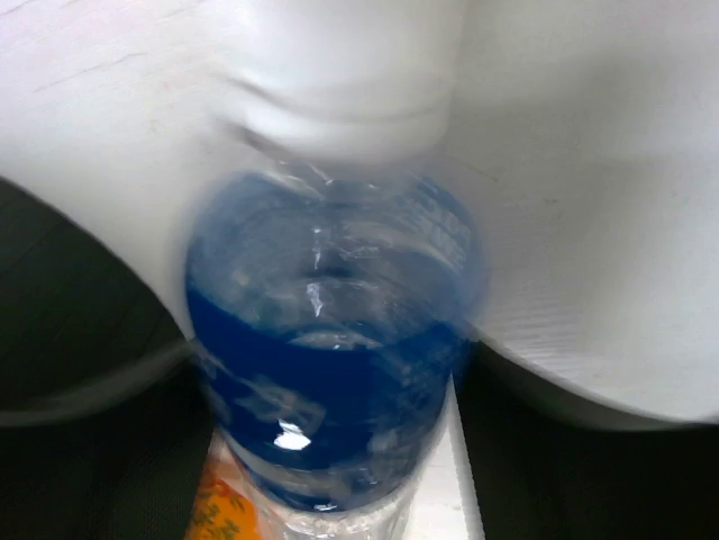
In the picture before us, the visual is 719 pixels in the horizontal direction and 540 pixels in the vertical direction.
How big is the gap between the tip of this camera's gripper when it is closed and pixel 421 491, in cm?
15.3

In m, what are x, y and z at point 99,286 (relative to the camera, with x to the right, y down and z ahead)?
(-0.086, 0.003, 0.144)

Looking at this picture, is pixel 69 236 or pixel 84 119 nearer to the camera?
pixel 84 119

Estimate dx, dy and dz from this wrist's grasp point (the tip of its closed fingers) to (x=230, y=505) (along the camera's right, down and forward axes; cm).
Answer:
(-7.2, 12.3, 11.6)

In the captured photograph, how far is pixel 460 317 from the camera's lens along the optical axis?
0.458 feet

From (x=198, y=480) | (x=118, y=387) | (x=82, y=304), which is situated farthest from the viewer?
(x=82, y=304)

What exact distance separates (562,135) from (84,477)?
111 mm

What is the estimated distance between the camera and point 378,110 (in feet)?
0.329

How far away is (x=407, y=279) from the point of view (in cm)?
12.3

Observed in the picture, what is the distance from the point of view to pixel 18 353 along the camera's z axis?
0.119m

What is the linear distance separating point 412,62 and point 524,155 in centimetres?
3.3

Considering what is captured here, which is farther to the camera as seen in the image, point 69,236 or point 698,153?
point 69,236

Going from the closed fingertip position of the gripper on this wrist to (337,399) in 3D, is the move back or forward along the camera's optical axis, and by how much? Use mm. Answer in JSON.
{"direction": "back", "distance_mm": 42}

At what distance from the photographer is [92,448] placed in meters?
0.068

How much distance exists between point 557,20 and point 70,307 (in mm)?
148

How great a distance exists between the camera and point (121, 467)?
0.251 ft

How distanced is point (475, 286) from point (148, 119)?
101 millimetres

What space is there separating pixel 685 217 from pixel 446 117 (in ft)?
0.207

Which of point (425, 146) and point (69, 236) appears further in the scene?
point (69, 236)

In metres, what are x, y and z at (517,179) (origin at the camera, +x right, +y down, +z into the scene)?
(0.038, -0.023, 0.106)

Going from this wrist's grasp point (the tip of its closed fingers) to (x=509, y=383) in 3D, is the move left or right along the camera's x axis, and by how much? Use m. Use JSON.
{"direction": "right", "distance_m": 0.037}

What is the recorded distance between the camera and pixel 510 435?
0.083 meters

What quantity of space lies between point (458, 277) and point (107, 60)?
0.348ft

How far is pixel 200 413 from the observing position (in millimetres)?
113

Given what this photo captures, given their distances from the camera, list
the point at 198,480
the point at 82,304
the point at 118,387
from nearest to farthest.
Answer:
the point at 118,387 < the point at 198,480 < the point at 82,304

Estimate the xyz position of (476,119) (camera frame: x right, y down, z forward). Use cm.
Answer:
(2.6, -3.5, 9.7)

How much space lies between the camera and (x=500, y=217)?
0.374 ft
